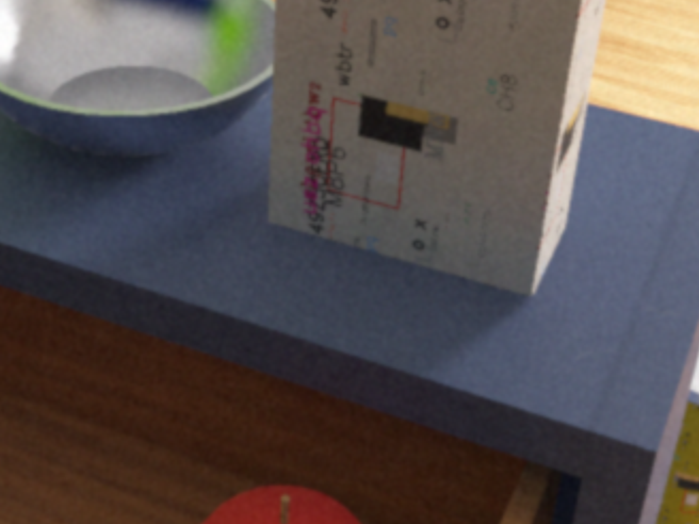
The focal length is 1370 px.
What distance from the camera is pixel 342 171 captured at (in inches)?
16.90

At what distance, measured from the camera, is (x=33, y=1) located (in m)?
0.510

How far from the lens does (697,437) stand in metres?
0.738

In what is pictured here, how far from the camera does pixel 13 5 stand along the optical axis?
0.503m

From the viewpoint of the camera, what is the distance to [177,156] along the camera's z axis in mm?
482

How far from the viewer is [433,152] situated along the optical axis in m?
0.412

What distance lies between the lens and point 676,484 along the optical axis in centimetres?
76.1
